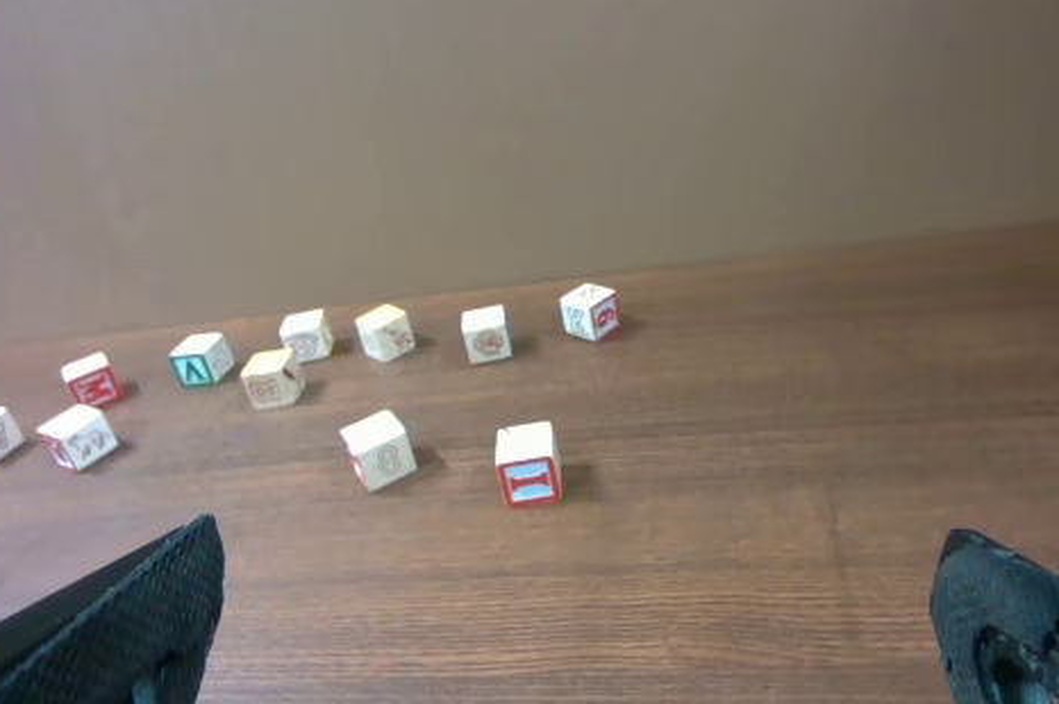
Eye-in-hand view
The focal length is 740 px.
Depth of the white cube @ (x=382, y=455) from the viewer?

411 mm.

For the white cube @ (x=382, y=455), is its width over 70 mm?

Nope.

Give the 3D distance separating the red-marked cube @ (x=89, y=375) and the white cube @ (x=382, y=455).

300 mm.

